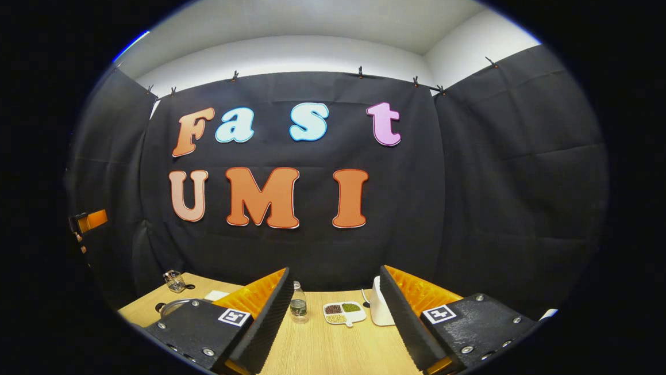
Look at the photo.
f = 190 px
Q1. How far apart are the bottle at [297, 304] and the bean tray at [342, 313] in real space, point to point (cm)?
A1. It comes to 20.2 cm.

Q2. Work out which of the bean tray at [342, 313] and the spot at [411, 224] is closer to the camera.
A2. The closer one is the bean tray at [342, 313].

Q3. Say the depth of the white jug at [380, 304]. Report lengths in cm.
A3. Around 45.7 cm.

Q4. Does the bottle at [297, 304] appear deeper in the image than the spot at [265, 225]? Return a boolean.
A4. false

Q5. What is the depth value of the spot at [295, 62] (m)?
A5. About 1.073 m from the camera.

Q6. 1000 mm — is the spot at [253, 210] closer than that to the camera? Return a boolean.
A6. true

